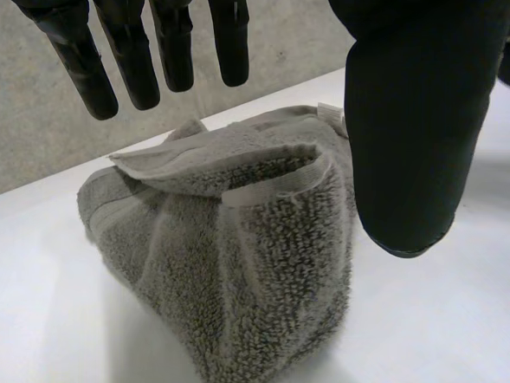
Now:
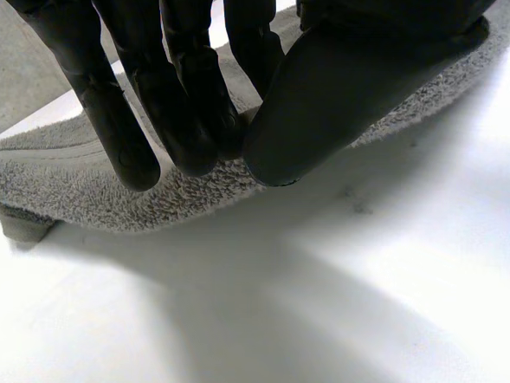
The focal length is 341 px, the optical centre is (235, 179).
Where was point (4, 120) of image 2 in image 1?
[142, 132]
